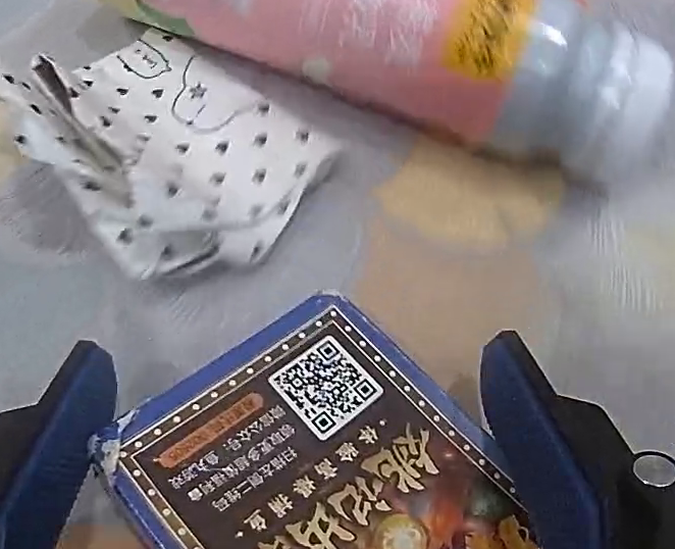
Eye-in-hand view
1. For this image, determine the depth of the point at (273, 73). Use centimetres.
approximately 17.6 cm
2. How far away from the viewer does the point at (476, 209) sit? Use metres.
approximately 0.156 m
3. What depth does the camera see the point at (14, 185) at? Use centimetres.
approximately 15.4 cm
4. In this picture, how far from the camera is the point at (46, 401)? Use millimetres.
approximately 91 mm
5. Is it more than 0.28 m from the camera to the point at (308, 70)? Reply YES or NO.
NO
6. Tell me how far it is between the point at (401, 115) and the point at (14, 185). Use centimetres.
approximately 10.9 cm
